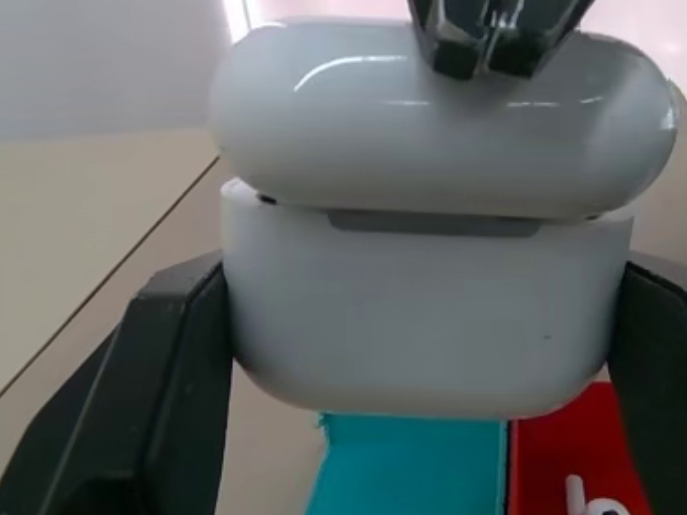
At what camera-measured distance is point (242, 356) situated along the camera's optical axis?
3.73 inches

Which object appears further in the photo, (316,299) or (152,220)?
(152,220)

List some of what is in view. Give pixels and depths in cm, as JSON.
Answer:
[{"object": "white case", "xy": [427, 233], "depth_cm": 8.3}]

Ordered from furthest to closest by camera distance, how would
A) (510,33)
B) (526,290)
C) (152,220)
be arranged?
(152,220) → (526,290) → (510,33)

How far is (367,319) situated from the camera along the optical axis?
0.088m

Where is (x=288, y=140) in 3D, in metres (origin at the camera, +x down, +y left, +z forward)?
(-0.012, 0.006, 0.073)

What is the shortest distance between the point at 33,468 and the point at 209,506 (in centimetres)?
2.4

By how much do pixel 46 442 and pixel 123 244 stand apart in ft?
1.405

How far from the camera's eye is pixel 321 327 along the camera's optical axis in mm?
89

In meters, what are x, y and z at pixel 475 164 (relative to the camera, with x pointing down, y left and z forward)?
(-0.009, -0.013, 0.072)

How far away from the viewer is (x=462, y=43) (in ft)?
0.216

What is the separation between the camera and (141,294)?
0.269 ft

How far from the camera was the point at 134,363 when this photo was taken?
0.229 ft

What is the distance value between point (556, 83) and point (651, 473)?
0.045 metres

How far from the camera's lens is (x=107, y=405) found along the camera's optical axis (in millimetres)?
65

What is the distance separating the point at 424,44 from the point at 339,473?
0.708 ft

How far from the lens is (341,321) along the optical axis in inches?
3.47

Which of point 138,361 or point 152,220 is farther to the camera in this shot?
point 152,220
